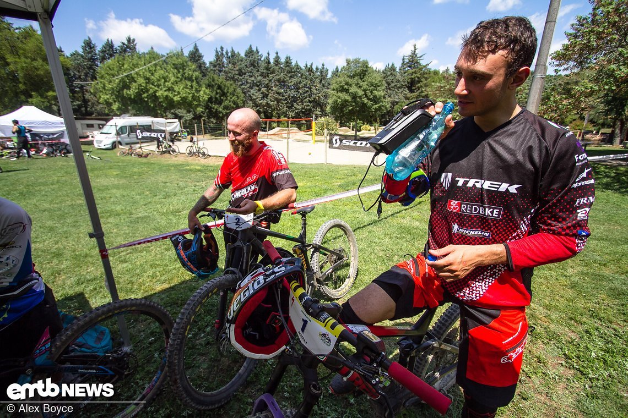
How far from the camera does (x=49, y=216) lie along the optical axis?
291 inches

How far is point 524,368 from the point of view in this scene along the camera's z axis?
115 inches

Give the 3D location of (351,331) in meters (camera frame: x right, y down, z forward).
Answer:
(0.16, 0.54, 1.25)

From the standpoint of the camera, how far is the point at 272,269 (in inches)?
65.1

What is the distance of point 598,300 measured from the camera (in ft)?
13.3

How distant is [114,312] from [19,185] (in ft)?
41.3

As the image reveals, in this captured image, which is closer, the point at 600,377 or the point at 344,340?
the point at 344,340

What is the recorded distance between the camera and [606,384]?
2.75 metres

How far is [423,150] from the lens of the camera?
64.6 inches

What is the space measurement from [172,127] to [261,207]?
119 ft

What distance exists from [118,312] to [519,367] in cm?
261

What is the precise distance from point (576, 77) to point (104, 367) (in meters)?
17.6

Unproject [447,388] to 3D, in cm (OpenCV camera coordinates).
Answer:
(114, 154, 246)

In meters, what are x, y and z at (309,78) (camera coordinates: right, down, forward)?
(-1.05, -29.23, 64.19)

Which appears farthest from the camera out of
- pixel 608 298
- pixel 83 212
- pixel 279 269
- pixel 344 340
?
pixel 83 212

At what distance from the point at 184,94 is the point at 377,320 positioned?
45292 millimetres

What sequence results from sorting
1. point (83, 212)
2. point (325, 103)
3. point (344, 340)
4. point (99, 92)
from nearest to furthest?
point (344, 340) < point (83, 212) < point (99, 92) < point (325, 103)

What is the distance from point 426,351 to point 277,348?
1.19m

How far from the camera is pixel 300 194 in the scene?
9234mm

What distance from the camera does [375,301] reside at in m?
1.74

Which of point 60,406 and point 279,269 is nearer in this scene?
point 279,269

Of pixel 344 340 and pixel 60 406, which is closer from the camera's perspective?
pixel 344 340

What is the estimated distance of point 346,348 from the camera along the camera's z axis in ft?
10.2
